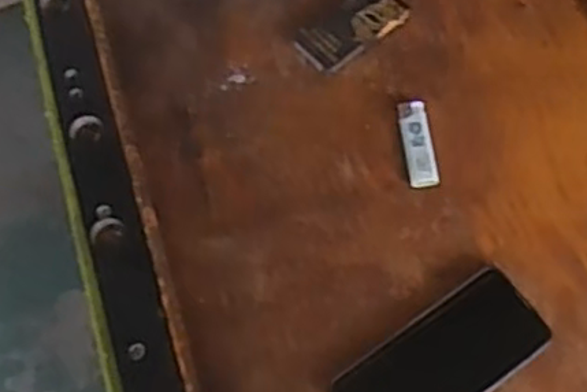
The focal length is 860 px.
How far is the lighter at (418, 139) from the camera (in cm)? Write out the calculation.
Opposite edges: (409, 100), (426, 188)
Actual size ≈ 7.5 cm
Apparent size = √((426 − 409)² + (188 − 100)²) = 90 px
Distance = focal length × actual size ÷ apparent size = 860 × 7.5 ÷ 90 = 71.7 cm
